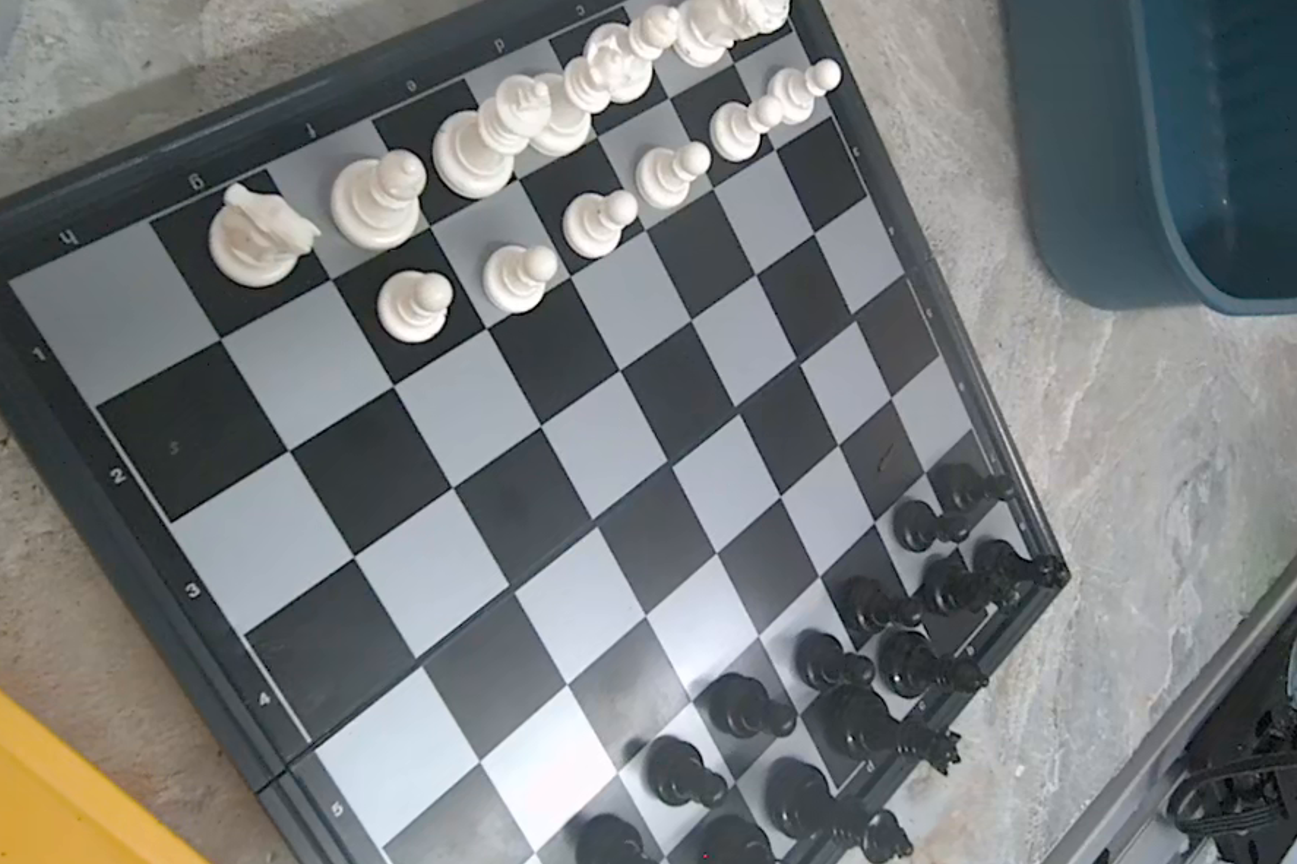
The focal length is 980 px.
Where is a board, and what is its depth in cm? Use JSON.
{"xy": [515, 502], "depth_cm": 25.1}
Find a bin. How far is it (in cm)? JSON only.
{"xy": [1271, 168], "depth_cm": 46.3}
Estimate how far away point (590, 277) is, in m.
0.268
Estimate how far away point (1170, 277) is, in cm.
36.5
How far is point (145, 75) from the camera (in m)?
0.233
